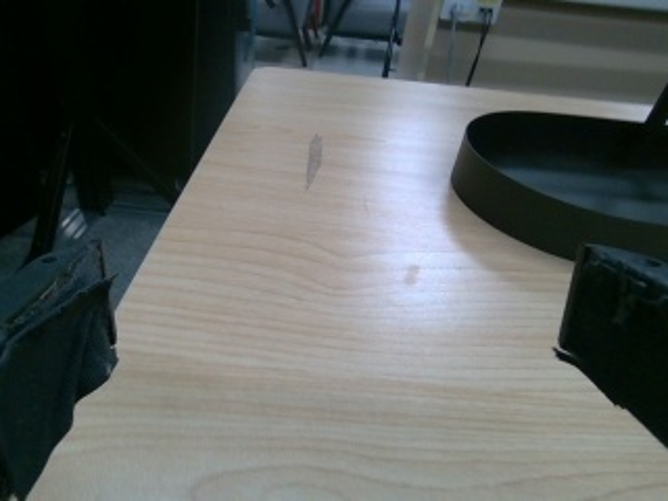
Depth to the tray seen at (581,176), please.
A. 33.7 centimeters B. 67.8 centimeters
A
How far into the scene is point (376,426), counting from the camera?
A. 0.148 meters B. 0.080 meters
A
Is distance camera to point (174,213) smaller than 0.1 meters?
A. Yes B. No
B
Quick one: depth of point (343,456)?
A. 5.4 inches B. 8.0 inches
A
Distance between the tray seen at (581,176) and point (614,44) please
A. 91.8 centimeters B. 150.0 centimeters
A
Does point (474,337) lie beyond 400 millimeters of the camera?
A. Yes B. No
B
